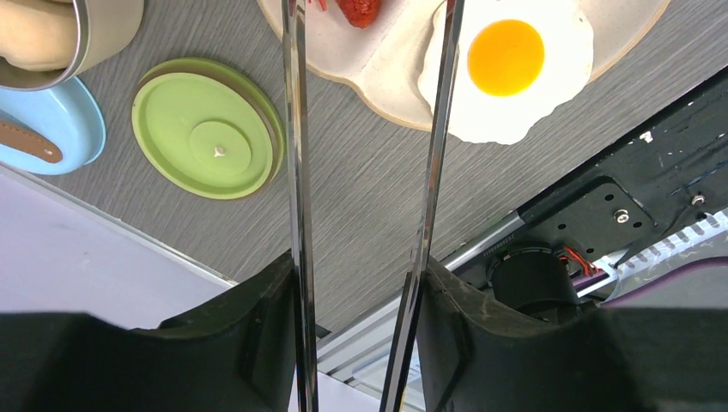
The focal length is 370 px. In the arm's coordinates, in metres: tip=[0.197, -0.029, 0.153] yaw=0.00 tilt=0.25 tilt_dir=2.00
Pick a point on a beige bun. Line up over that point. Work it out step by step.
Beige bun: pixel (34, 34)
Spot straight below the gripper: (381, 113)
Error right in the picture ≈ -0.181 m
Error up in the picture ≈ 0.061 m
Picture right, in the arm's axes = (cos(yaw), sin(yaw)) = (cos(0.00), sin(0.00)) = (1.000, 0.000)
Picture up, in the arm's axes = (-sin(yaw), cos(yaw)) = (0.000, 1.000)
Move = error right × picture right + error up × picture up = -0.181 × (1.000, 0.000) + 0.061 × (0.000, 1.000) = (-0.181, 0.061) m
New position = tip + move = (0.197, -0.029) + (-0.181, 0.061) = (0.016, 0.032) m
Length of the move = √((-0.181)² + 0.061²) = 0.191 m
Lined up before the move (within 0.02 m)? 0.191 ≥ 0.02, so no
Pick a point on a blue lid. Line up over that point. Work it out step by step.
Blue lid: pixel (43, 129)
Spot straight below the gripper: (381, 113)
Error right in the picture ≈ -0.247 m
Error up in the picture ≈ -0.012 m
Picture right, in the arm's axes = (cos(yaw), sin(yaw)) = (cos(0.00), sin(0.00)) = (1.000, 0.000)
Picture up, in the arm's axes = (-sin(yaw), cos(yaw)) = (0.000, 1.000)
Move = error right × picture right + error up × picture up = -0.247 × (1.000, 0.000) + (-0.012) × (0.000, 1.000) = (-0.247, -0.012) m
New position = tip + move = (0.197, -0.029) + (-0.247, -0.012) = (-0.050, -0.041) m
Length of the move = √((-0.247)² + (-0.012)²) = 0.247 m
Lined up before the move (within 0.02 m)? 0.247 ≥ 0.02, so no
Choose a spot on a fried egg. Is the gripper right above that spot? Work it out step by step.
Fried egg: pixel (506, 56)
Spot straight below the gripper: (381, 113)
Error right in the picture ≈ 0.069 m
Error up in the picture ≈ 0.051 m
Picture right, in the arm's axes = (cos(yaw), sin(yaw)) = (cos(0.00), sin(0.00)) = (1.000, 0.000)
Picture up, in the arm's axes = (-sin(yaw), cos(yaw)) = (0.000, 1.000)
Move = error right × picture right + error up × picture up = 0.069 × (1.000, 0.000) + 0.051 × (0.000, 1.000) = (0.069, 0.051) m
New position = tip + move = (0.197, -0.029) + (0.069, 0.051) = (0.266, 0.022) m
Length of the move = √(0.069² + 0.051²) = 0.086 m
Lined up (within 0.02 m)? 0.086 ≥ 0.02, so no
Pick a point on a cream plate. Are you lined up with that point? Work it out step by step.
Cream plate: pixel (382, 73)
Spot straight below the gripper: (381, 113)
Error right in the picture ≈ 0.001 m
Error up in the picture ≈ 0.038 m
Picture right, in the arm's axes = (cos(yaw), sin(yaw)) = (cos(0.00), sin(0.00)) = (1.000, 0.000)
Picture up, in the arm's axes = (-sin(yaw), cos(yaw)) = (0.000, 1.000)
Move = error right × picture right + error up × picture up = 0.001 × (1.000, 0.000) + 0.038 × (0.000, 1.000) = (0.001, 0.038) m
New position = tip + move = (0.197, -0.029) + (0.001, 0.038) = (0.198, 0.009) m
Length of the move = √(0.001² + 0.038²) = 0.038 m
Lined up (within 0.02 m)? 0.038 ≥ 0.02, so no
